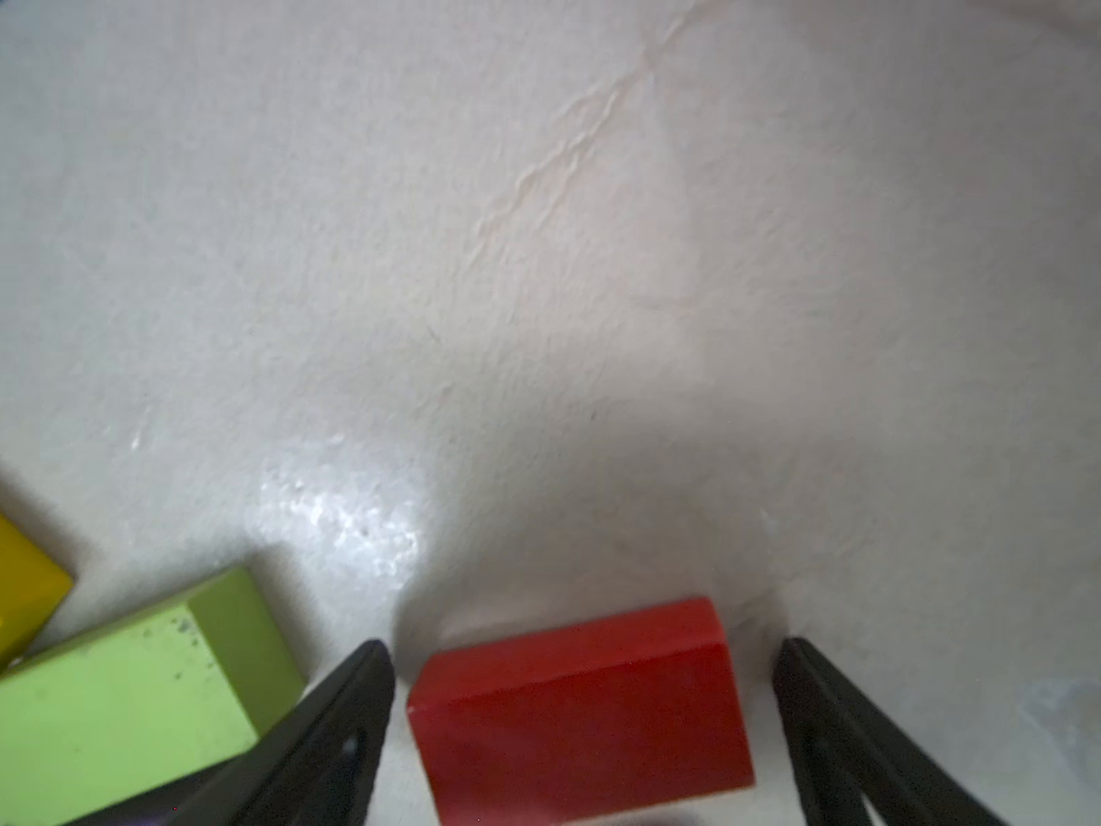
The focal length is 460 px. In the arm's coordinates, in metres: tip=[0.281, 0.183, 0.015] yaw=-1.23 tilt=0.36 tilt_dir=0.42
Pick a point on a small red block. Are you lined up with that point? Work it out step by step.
Small red block: pixel (584, 721)
Spot straight below the gripper: (587, 674)
Offset right in the image ≈ 0.000 m
Offset up in the image ≈ -0.002 m
Image right, in the arm's axes = (cos(yaw), sin(yaw)) = (cos(-1.23), sin(-1.23)) = (0.334, -0.942)
Image up, in the arm's axes = (-sin(yaw), cos(yaw)) = (0.942, 0.334)
Move = offset right × image right + offset up × image up = 0.000 × (0.334, -0.942) + (-0.002) × (0.942, 0.334) = (-0.002, -0.001) m
Target = tip + move = (0.281, 0.183) + (-0.002, -0.001) = (0.279, 0.182) m
Length of the move = √((-0.002)² + (-0.001)²) = 0.002 m
Lined up (within 0.02 m)? 0.002 < 0.02, so yes
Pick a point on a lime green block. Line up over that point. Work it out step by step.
Lime green block: pixel (166, 690)
Spot straight below the gripper: (587, 674)
Offset right in the image ≈ -0.079 m
Offset up in the image ≈ 0.002 m
Image right, in the arm's axes = (cos(yaw), sin(yaw)) = (cos(-1.23), sin(-1.23)) = (0.334, -0.942)
Image up, in the arm's axes = (-sin(yaw), cos(yaw)) = (0.942, 0.334)
Move = offset right × image right + offset up × image up = -0.079 × (0.334, -0.942) + 0.002 × (0.942, 0.334) = (-0.025, 0.075) m
Target = tip + move = (0.281, 0.183) + (-0.025, 0.075) = (0.256, 0.258) m
Length of the move = √((-0.025)² + 0.075²) = 0.079 m
Lined up before the move (within 0.02 m)? 0.079 ≥ 0.02, so no
